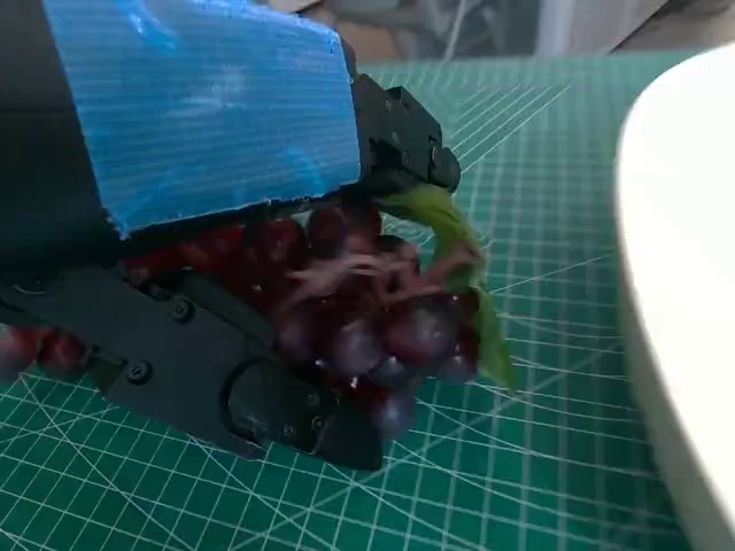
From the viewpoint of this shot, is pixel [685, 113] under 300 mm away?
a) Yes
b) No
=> a
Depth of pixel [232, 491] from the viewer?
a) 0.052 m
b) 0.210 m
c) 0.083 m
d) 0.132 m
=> d
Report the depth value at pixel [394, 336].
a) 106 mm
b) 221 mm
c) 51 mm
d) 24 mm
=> a
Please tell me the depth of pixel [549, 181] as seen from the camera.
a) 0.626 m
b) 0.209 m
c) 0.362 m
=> b
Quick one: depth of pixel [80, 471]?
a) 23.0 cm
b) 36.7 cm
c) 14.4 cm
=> c
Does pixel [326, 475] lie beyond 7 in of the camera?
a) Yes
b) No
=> b
